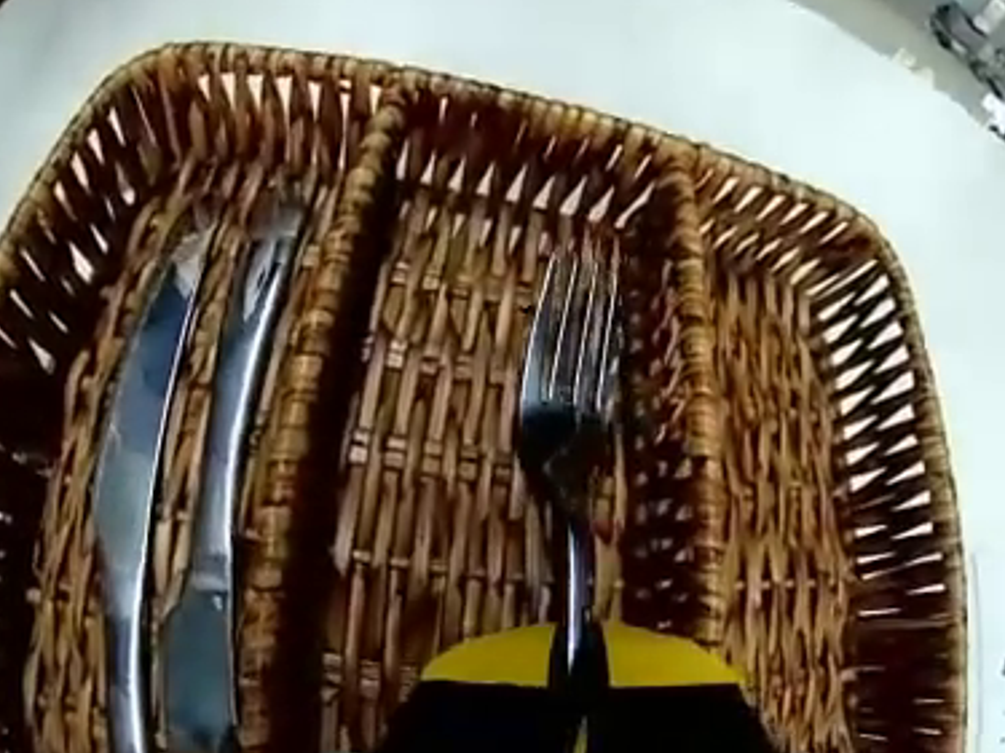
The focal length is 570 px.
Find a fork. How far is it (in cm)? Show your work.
Pixel: (572, 338)
Edge pixels: (517, 457), (602, 467)
Apparent size = √((602 − 517)² + (467 − 457)²) = 86 px
True size ≈ 2.2 cm
Depth = focal length × true size ÷ apparent size = 570 × 2.2 ÷ 86 = 14.6 cm
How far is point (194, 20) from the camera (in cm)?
18.1
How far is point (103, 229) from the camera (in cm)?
12.2
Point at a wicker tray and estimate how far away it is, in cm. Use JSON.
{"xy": [773, 510], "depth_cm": 16.3}
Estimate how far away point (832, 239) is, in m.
0.176
